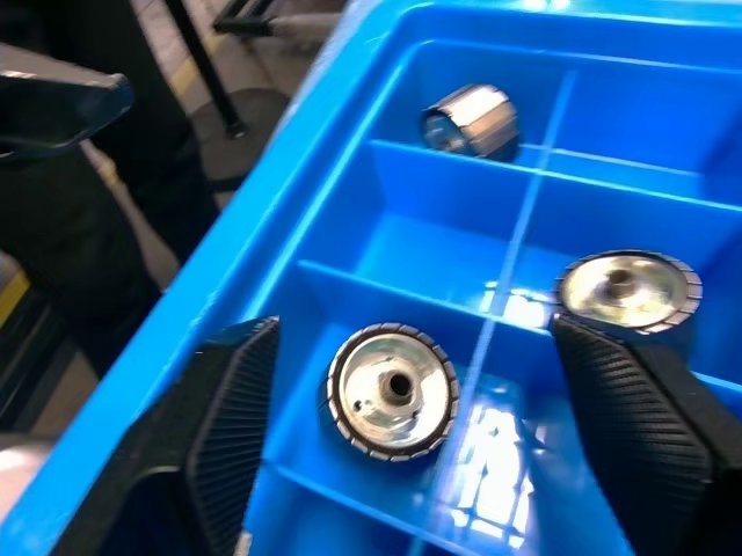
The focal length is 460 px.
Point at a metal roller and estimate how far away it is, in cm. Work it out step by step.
Pixel: (472, 122)
Opposite edges: (425, 110), (518, 127)
Size in the image = sqrt((518 - 425)^2 + (127 - 110)^2) = 95 px
Real size: about 3.2 cm
Depth = focal length * real size / size in the image = 460 * 3.2 / 95 = 15.5 cm
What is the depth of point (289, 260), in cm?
13.1
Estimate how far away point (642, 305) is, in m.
0.121
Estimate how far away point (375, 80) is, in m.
0.157
